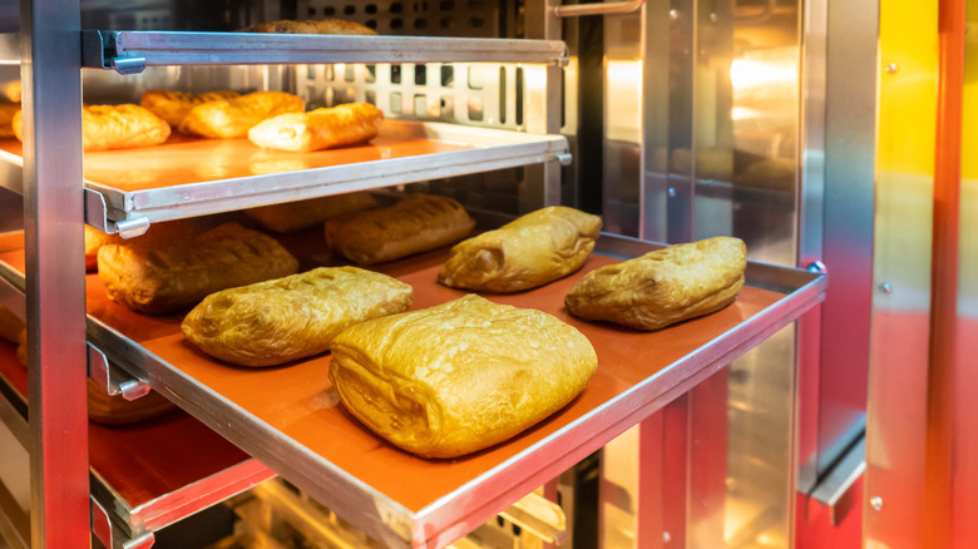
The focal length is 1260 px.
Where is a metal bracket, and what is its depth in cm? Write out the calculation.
Position in the image: (107, 223)
Endpoints: (85, 204), (142, 233)
Size in pixels = √((142 - 85)² + (233 - 204)²) = 64 px
Physical size ≈ 4.1 cm
Distance = focal length × physical size / size in pixels = 1260 × 4.1 / 64 = 80.7 cm
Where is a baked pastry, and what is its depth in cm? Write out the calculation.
Position in the image: (458, 372)
Endpoints: (332, 382), (596, 362)
Size in pixels = √((596 - 332)² + (382 - 362)²) = 265 px
Physical size ≈ 16.3 cm
Distance = focal length × physical size / size in pixels = 1260 × 16.3 / 265 = 77.5 cm
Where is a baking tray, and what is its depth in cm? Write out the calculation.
Position in the image: (300, 49)
Endpoints: (82, 49), (563, 49)
Size in pixels = 563 - 82 = 481 px
Physical size ≈ 34.2 cm
Distance = focal length × physical size / size in pixels = 1260 × 34.2 / 481 = 89.6 cm
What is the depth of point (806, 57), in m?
1.080
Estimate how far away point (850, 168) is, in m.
1.085
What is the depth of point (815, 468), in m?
1.181
